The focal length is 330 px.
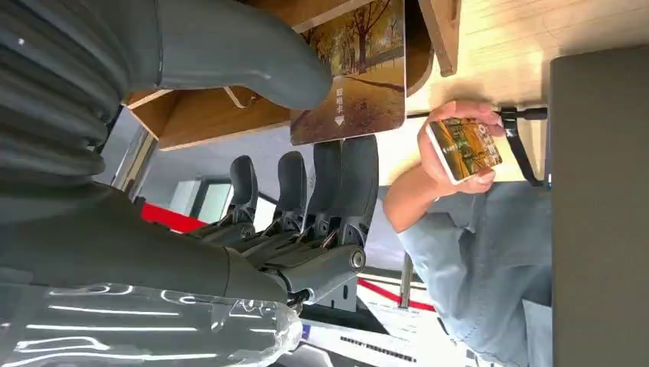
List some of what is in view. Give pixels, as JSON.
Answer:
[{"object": "card", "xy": [360, 69]}]

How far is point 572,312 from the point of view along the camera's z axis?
144 millimetres

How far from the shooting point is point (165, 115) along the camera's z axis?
244mm

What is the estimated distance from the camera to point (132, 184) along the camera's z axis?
0.795 m

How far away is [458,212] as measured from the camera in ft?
2.641
